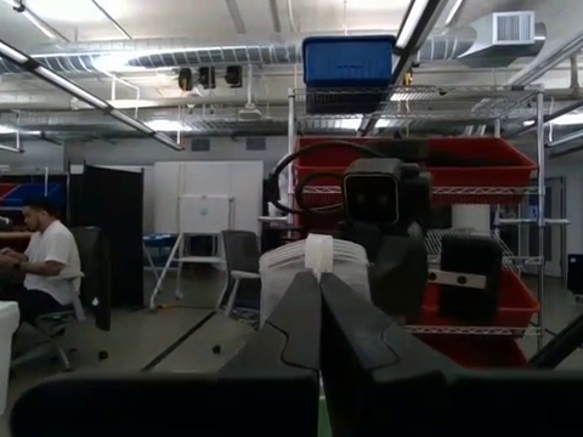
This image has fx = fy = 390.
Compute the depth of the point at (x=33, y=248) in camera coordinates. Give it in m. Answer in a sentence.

From the lens, the point at (x=33, y=248) is about 2.744 meters away.

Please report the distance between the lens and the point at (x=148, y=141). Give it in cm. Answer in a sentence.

Seen from the camera, the point at (x=148, y=141) lies at a depth of 547.7 centimeters.

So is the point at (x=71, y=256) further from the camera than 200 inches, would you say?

nope

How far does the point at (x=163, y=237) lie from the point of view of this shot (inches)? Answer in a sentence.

Relative to the camera, the point at (x=163, y=237) sits at a depth of 194.9 inches.

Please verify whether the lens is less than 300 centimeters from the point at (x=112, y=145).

nope

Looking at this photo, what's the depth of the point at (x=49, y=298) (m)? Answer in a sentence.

The range from the camera to the point at (x=49, y=298) is 2.700 meters.

